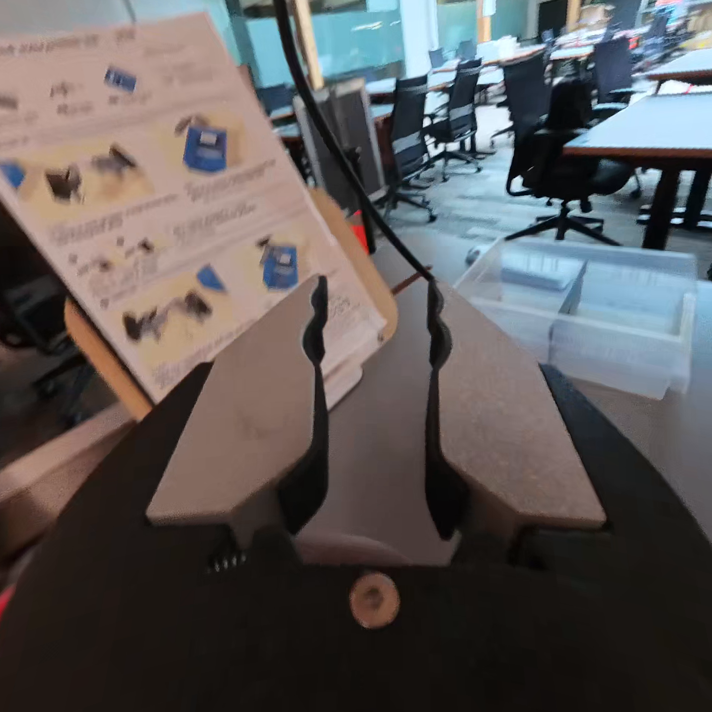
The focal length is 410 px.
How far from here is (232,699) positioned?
0.047 metres

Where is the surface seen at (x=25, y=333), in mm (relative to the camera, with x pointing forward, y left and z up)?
(1567, 1204, 99)

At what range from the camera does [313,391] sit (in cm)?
8.7

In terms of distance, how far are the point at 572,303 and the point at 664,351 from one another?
199 millimetres

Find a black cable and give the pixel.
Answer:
(286,44)

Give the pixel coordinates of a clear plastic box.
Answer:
(576, 305)

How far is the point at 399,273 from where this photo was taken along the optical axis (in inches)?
33.72

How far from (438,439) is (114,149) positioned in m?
0.468

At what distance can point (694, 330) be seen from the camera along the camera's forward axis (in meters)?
0.558

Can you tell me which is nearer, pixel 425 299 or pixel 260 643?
pixel 260 643

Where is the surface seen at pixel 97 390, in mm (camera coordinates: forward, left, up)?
(2062, 1230, -146)

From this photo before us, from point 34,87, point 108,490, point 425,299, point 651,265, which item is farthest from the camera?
point 425,299

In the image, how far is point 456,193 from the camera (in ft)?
11.393

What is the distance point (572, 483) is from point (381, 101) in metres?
4.126

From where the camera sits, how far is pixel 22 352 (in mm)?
2509

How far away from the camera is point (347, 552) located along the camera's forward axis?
41.5 cm

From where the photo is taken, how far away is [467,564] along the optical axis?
2.25 inches

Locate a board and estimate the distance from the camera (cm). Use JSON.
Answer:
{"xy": [132, 174], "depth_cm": 40.5}

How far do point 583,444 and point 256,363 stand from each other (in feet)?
0.227

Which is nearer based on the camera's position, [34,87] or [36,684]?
[36,684]
